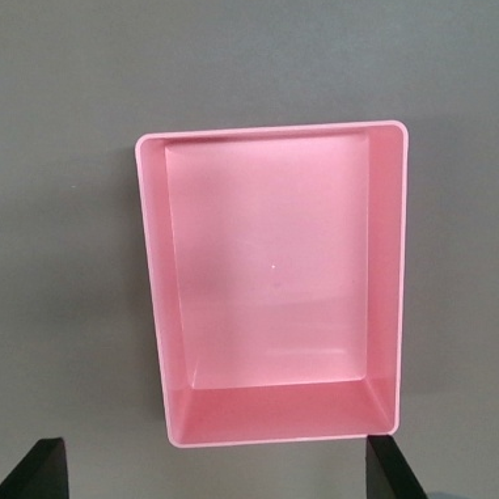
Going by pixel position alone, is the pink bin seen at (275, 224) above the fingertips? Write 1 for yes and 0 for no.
1.
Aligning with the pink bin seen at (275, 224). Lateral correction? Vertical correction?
Right by 1.7 inches, up by 2.1 inches.
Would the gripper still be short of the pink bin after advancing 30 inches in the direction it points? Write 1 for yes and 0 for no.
0
